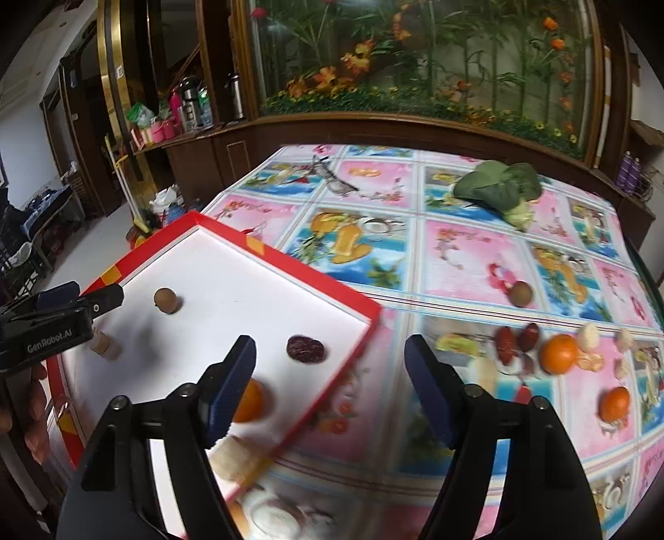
the wrinkled date located at <306, 348> len - 2.7cm
lens-to-wrinkled date located at <306, 348> distance - 16.0cm
